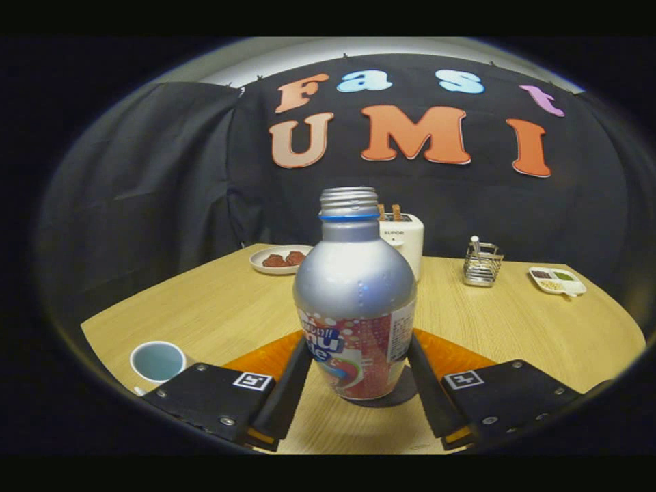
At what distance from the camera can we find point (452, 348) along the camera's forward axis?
0.094 m

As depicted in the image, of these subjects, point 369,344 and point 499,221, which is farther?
point 499,221

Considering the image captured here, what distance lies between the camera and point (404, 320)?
3.76 inches

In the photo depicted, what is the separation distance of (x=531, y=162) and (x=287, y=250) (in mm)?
880

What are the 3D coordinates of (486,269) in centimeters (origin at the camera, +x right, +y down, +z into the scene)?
(32.0, 6.0, 37.7)

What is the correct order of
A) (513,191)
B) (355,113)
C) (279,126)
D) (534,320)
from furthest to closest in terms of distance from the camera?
(279,126) → (355,113) → (513,191) → (534,320)

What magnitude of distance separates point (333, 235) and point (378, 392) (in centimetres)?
14.1

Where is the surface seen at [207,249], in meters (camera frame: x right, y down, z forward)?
(-0.628, 0.016, 1.026)

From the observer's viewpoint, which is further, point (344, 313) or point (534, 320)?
point (534, 320)

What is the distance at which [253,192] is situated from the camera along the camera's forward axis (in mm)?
976

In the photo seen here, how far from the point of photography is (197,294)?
41.6 cm

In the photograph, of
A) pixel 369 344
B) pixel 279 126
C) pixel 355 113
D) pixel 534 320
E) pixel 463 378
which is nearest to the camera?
pixel 463 378

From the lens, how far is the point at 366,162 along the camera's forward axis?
0.699m

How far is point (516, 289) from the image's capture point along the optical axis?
1.090ft

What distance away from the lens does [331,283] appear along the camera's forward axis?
93 mm

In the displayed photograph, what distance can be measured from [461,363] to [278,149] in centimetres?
102.2

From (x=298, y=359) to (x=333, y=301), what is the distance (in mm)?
54

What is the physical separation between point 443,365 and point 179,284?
59.4cm

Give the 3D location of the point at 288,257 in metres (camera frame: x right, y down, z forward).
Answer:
(-0.104, 0.038, 0.599)

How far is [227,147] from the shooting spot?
92.7 cm

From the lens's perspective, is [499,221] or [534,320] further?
[499,221]

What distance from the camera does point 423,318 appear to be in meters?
0.298

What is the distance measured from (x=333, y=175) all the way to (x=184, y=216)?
76.1 centimetres
